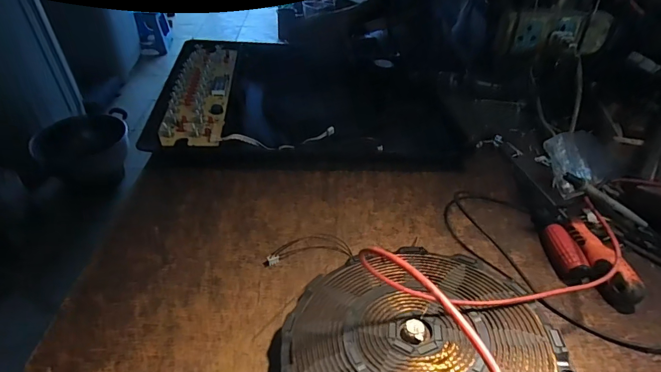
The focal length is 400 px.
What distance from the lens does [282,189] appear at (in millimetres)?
423

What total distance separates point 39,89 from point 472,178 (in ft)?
5.273

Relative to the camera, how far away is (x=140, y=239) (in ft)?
1.173

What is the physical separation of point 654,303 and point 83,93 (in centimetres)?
200.1

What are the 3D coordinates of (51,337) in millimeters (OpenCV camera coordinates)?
(-199, 108, 282)

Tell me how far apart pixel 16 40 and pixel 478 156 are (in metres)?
1.599

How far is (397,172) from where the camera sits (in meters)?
0.464

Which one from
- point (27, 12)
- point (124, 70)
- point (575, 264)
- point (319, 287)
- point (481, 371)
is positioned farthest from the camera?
point (124, 70)

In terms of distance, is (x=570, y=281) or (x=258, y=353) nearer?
(x=258, y=353)

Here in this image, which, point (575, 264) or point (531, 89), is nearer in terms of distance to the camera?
point (575, 264)

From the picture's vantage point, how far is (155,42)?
2.495m

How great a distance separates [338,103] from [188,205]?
0.816ft

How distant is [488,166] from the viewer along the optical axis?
48.0 cm

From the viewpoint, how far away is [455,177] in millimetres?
465

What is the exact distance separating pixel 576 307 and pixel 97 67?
2076 millimetres

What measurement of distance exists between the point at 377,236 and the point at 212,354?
17.9 centimetres

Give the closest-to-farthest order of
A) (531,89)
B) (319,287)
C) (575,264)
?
(319,287) → (575,264) → (531,89)

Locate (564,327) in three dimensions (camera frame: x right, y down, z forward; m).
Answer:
(0.194, 0.117, 0.328)

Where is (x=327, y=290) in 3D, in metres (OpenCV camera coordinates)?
(-0.002, 0.083, 0.315)

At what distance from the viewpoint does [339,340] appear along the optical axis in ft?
0.887

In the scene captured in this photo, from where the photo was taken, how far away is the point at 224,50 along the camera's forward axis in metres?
0.612

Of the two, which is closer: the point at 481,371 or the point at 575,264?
the point at 481,371

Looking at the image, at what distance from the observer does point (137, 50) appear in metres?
2.242
